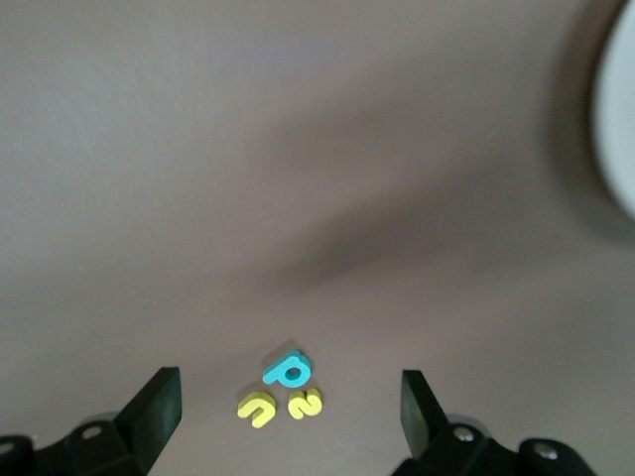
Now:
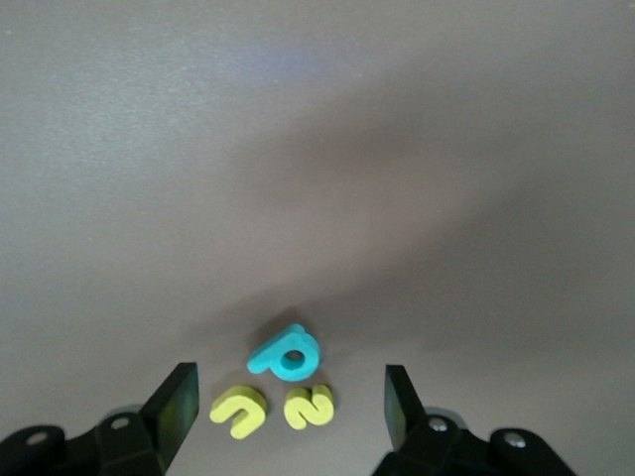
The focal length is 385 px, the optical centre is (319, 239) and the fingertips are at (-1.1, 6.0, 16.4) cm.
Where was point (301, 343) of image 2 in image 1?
[298, 362]
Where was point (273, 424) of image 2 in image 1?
[280, 416]
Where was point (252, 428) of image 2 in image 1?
[266, 420]
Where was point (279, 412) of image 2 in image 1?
[284, 408]
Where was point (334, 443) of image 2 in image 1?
[323, 427]
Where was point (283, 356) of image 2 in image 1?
[286, 371]
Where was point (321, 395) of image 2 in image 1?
[313, 395]
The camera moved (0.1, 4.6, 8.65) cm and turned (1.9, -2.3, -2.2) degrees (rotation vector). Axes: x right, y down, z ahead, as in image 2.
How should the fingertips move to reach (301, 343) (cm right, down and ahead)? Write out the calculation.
Match in image 1: (298, 362)
Lens distortion: small
Without the rotation = (298, 362) rotated by (-1.9, 2.3, 2.2) degrees = (308, 375)
Parallax in y = 375 - 343 = 32 px
Pixels from centre = 375 - 239 = 136 px
Depth = (focal length × move down - pixels from centre × move ahead) / parallax = (385 × 4.6 - 136 × 8.65) / 32 = (1771 - 1176.4) / 32 = 594.6 / 32 = 18.6 cm
Right of the camera = (x - centre x) × depth / focal length = (301 - 319) × 18.6 / 385 = -0.9 cm
Down from the camera = (y - centre y) × depth / focal length = (343 - 239) × 18.6 / 385 = 5.0 cm
From the fingertips = (right, down, depth) - fingertips = (-0.9, 5.0, 18.6) - (-1.1, 6.0, 16.4) = (0.2, -1.0, 2.2) cm
Between the fingers? no
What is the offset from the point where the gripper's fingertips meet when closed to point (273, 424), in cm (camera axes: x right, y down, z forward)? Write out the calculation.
Match in image 1: (280, 416)
Lens distortion: small
Without the rotation = (280, 416) rotated by (-1.9, 2.3, 2.2) degrees = (288, 430)
Parallax in x = 288 - 273 = 15 px
Pixels from centre = 288 - 319 = -31 px
Depth = (focal length × move right - pixels from centre × move ahead) / parallax = (385 × 0.1 - (-31) × 8.65) / 15 = (38.5 - (-268.15)) / 15 = 306.65 / 15 = 20.4 cm
Right of the camera = (x - centre x) × depth / focal length = (273 - 319) × 20.4 / 385 = -2.4 cm
Down from the camera = (y - centre y) × depth / focal length = (424 - 239) × 20.4 / 385 = 9.8 cm
From the fingertips = (right, down, depth) - fingertips = (-2.4, 9.8, 20.4) - (-1.1, 6.0, 16.4) = (-1.3, 3.8, 4.0) cm
Between the fingers? no
